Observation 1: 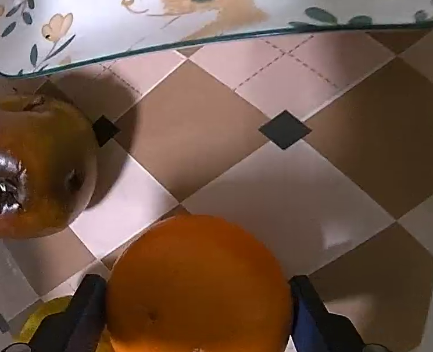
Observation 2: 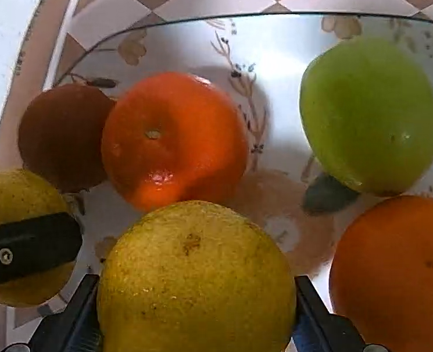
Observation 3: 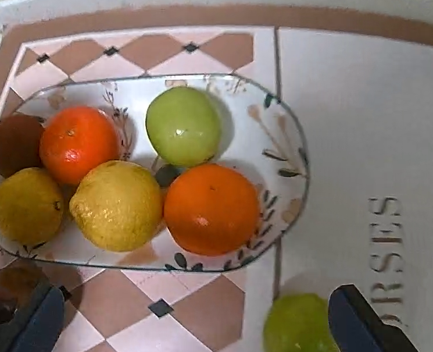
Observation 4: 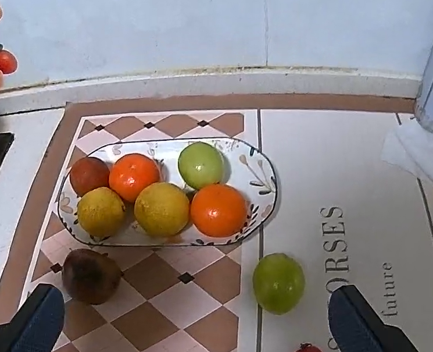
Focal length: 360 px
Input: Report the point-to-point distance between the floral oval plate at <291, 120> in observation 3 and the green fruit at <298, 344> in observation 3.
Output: 16.0 centimeters
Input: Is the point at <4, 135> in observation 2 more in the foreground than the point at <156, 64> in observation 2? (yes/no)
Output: no
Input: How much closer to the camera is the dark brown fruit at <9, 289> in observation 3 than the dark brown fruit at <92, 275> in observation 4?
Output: 13.6 centimeters
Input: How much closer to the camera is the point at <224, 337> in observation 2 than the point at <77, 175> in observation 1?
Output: 4.5 centimeters
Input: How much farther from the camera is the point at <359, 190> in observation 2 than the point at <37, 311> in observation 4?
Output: 4.3 centimeters
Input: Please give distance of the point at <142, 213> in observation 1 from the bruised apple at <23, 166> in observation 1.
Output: 5.7 centimeters
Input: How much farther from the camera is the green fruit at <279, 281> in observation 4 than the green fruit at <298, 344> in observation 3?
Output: 14.1 centimeters
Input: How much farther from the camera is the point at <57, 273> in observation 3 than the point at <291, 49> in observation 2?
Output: 10.0 centimeters
